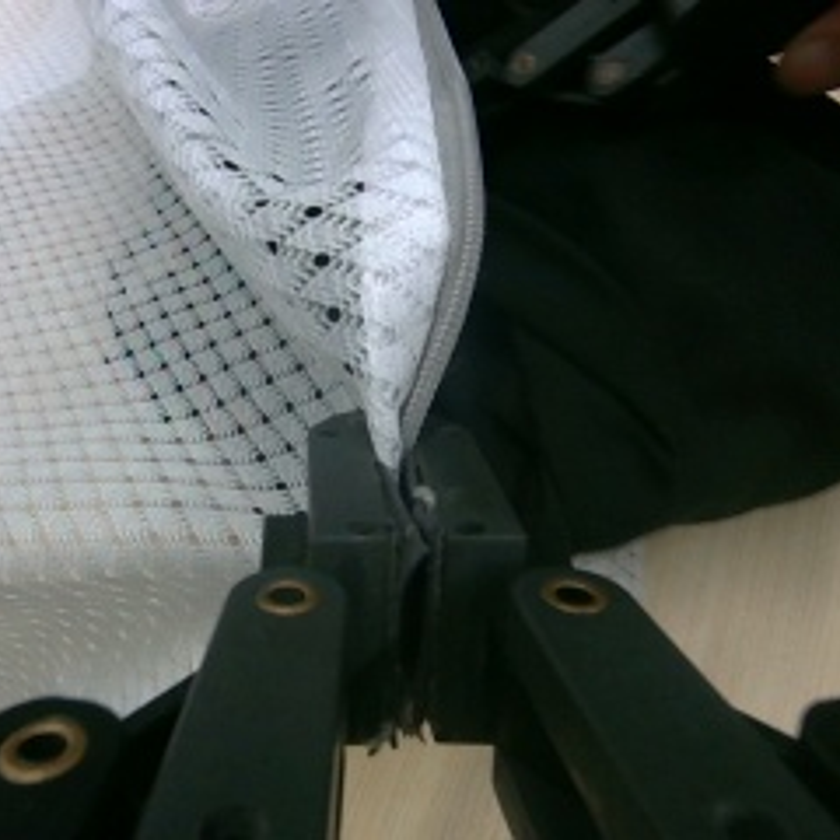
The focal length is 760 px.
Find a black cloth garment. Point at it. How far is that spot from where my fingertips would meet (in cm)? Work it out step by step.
Where the fingertips would meet: at (387, 471), depth ≈ 11.4 cm
Black cloth garment: at (768, 309), depth ≈ 19.7 cm
Forward = object depth - fingertip depth = 19.7 - 11.4 = 8.3 cm
Right of the fingertips ≈ 10.7 cm
Down from the fingertips ≈ -3.6 cm
Distance = sqrt(forward^2 + right^2 + down^2) = sqrt(8.3^2 + 10.7^2 + (-3.6)^2) = 14.0 cm
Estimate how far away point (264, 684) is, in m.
0.06
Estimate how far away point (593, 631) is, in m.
0.07
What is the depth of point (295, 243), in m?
0.13
